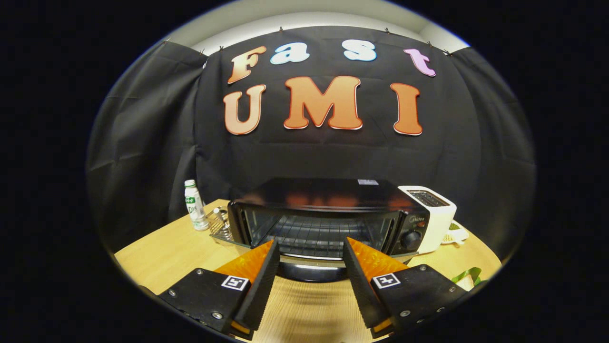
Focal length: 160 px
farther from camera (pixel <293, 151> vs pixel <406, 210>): Pixel <293, 151>
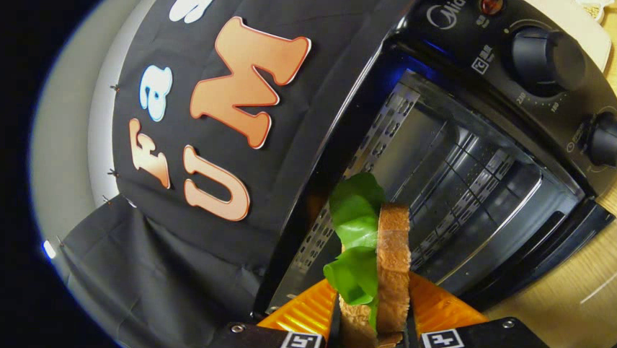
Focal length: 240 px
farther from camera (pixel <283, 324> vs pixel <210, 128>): Pixel <210, 128>
